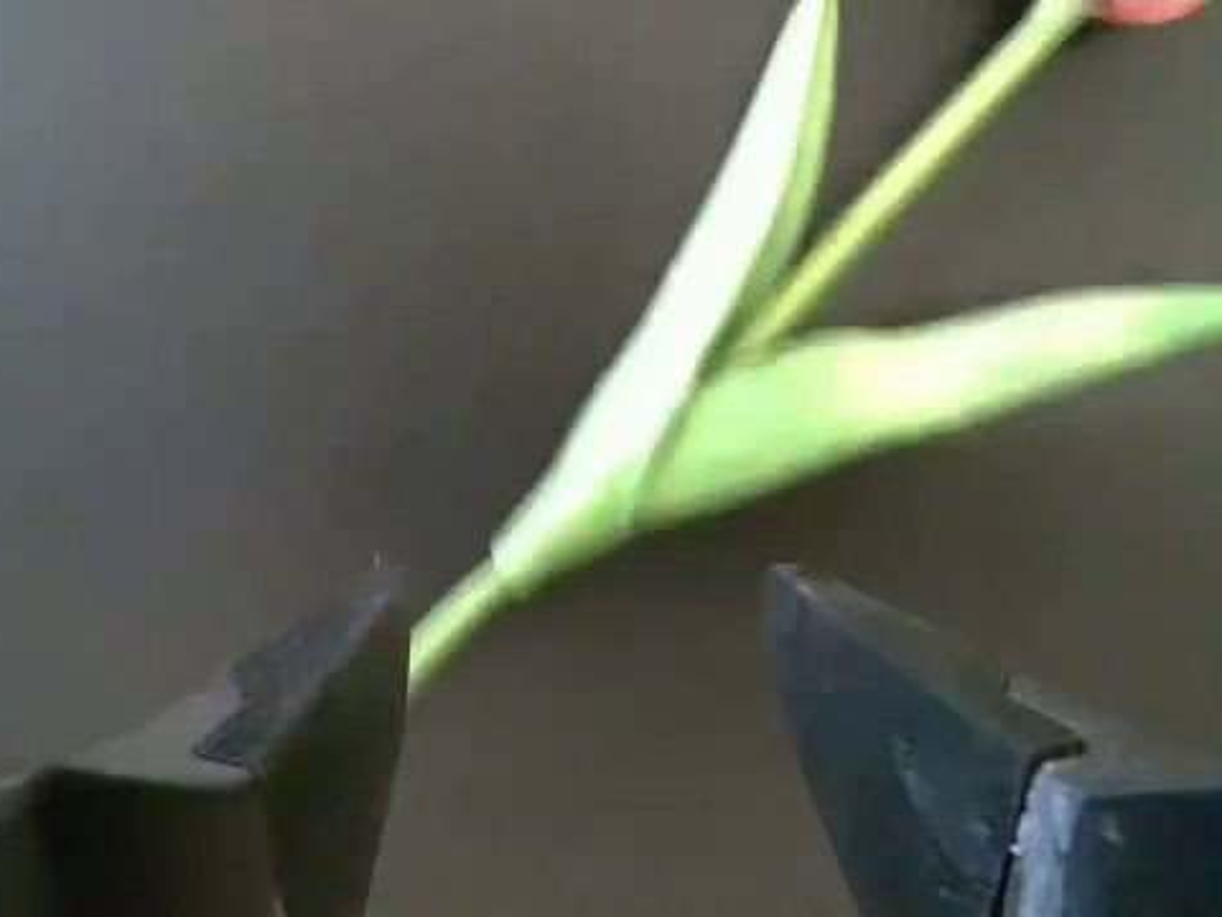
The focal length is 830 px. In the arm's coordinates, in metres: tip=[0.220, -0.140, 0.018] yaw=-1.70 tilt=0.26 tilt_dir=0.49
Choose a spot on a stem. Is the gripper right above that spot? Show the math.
Stem: pixel (459, 612)
Going straight down, the gripper lands at: (617, 546)
Gap right in the image ≈ -0.027 m
Gap up in the image ≈ -0.013 m
Image right, in the arm's axes = (cos(yaw), sin(yaw)) = (cos(-1.70), sin(-1.70)) = (-0.129, -0.992)
Image up, in the arm's axes = (-sin(yaw), cos(yaw)) = (0.992, -0.129)
Move = gap right × image right + gap up × image up = -0.027 × (-0.129, -0.992) + (-0.013) × (0.992, -0.129) = (-0.009, 0.028) m
New position = tip + move = (0.220, -0.140) + (-0.009, 0.028) = (0.211, -0.112) m
Distance to move = √((-0.009)² + 0.028²) = 0.029 m
Lined up (within 0.02 m)? 0.029 ≥ 0.02, so no
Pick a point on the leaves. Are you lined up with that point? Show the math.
Leaves: pixel (793, 383)
Going straight down, the gripper lands at: (617, 546)
Gap right in the image ≈ 0.026 m
Gap up in the image ≈ 0.029 m
Image right, in the arm's axes = (cos(yaw), sin(yaw)) = (cos(-1.70), sin(-1.70)) = (-0.129, -0.992)
Image up, in the arm's axes = (-sin(yaw), cos(yaw)) = (0.992, -0.129)
Move = gap right × image right + gap up × image up = 0.026 × (-0.129, -0.992) + 0.029 × (0.992, -0.129) = (0.025, -0.030) m
New position = tip + move = (0.220, -0.140) + (0.025, -0.030) = (0.245, -0.170) m
Distance to move = √(0.025² + (-0.030)²) = 0.039 m
Lined up (within 0.02 m)? 0.039 ≥ 0.02, so no
